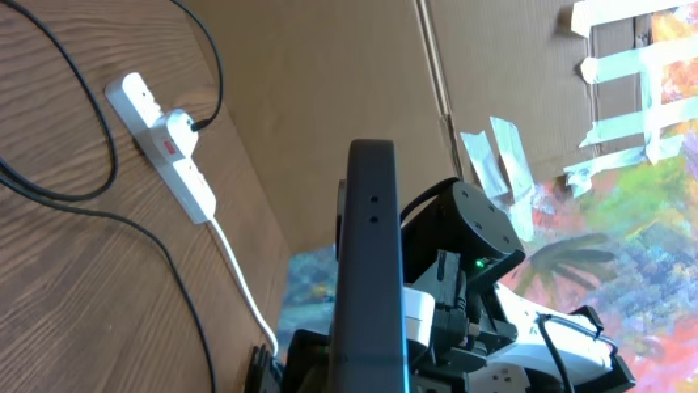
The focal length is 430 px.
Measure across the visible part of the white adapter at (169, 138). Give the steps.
Actual size: about 20.0 cm
Edge pixels: (125, 76), (215, 203)
Size in pixels = sqrt((215 - 125)^2 + (203 - 76)^2) = 156 px
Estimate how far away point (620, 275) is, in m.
1.138
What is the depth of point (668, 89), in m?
0.910
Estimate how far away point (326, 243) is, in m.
1.058
